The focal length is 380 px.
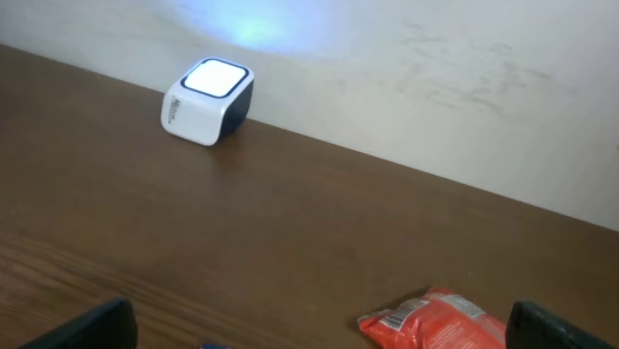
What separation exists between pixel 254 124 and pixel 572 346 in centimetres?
59.5

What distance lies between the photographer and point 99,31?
0.651 metres

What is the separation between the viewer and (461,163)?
603 mm

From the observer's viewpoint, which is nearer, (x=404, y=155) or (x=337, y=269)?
(x=337, y=269)

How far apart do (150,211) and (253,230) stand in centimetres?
10.6

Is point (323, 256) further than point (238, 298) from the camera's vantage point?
Yes

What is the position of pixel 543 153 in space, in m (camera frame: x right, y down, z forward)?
(0.354, -0.031, 0.566)

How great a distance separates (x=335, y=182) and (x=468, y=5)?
298mm

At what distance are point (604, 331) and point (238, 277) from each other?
37.3 centimetres

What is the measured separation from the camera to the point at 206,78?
0.547 metres

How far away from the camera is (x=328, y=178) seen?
53.2cm

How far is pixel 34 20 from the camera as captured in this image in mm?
671

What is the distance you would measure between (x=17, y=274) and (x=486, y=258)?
45.9 cm

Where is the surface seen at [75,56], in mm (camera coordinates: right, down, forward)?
(-413, -209, 683)

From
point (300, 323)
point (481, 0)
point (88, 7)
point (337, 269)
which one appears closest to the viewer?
point (300, 323)

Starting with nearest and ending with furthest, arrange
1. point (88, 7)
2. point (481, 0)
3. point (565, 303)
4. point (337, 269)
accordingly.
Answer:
point (337, 269)
point (565, 303)
point (481, 0)
point (88, 7)

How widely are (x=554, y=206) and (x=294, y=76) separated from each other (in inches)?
18.32

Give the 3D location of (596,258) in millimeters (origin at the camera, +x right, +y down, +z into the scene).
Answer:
(390, 115, 503)

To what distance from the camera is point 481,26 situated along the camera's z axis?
51.3 cm

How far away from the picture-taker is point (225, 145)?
1.803 ft

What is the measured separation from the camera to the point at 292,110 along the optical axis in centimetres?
63.2

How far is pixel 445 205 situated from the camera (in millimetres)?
538

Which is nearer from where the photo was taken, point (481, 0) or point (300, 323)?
point (300, 323)
